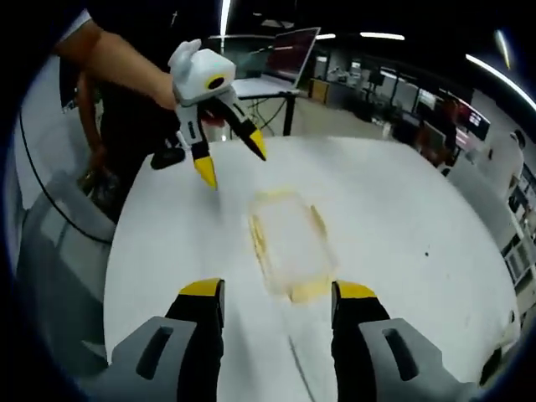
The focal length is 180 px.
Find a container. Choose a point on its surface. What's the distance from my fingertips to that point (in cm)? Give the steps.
Where the fingertips would meet: pixel (289, 276), depth ≈ 12.8 cm
Container: pixel (289, 243), depth ≈ 26.0 cm
Forward = object depth − fingertip depth = 26.0 − 12.8 = 13.2 cm
Right of the fingertips ≈ 1.0 cm
Down from the fingertips ≈ 0.4 cm
Total distance = √(forward² + right² + down²) = √(13.2² + 1.0² + 0.4²) = 13.2 cm
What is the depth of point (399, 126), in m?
3.196
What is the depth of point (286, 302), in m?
0.195
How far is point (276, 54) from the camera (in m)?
0.546
